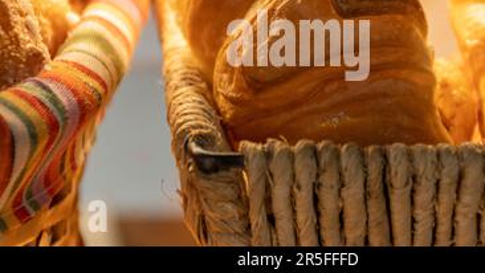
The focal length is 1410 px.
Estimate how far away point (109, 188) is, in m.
0.64
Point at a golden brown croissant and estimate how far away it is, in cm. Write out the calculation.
Location: (327, 84)
Endpoints: (216, 94), (426, 31)
Size in the image = √((426 − 216)² + (94 − 31)²) = 219 px
Actual size ≈ 8.5 cm
Depth = focal length × actual size / size in the image = 1410 × 8.5 / 219 = 54.7 cm
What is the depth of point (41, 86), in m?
0.53
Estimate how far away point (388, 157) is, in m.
0.51
